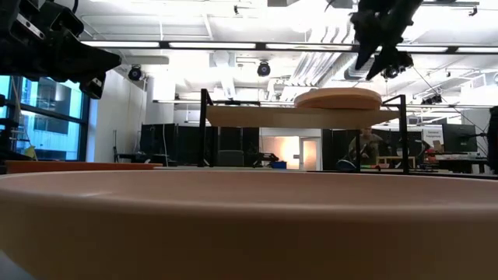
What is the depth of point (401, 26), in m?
0.540
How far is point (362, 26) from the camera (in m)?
0.593
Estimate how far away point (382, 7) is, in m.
0.594
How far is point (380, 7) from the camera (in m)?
0.589
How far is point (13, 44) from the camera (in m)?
0.296
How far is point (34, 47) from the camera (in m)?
0.328
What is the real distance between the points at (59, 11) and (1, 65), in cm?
11.1
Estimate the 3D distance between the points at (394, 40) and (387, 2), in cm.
9.6
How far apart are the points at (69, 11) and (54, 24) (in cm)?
3.1
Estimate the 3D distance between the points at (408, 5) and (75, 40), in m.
0.623
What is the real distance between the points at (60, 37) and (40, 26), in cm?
4.6
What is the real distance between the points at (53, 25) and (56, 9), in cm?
2.3
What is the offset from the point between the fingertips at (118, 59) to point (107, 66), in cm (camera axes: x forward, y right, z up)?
-0.1, -1.6, -1.1
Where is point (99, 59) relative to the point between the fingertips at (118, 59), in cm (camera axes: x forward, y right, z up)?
-1.1, -2.1, -0.3
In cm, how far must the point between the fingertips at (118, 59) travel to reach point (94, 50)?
3.3
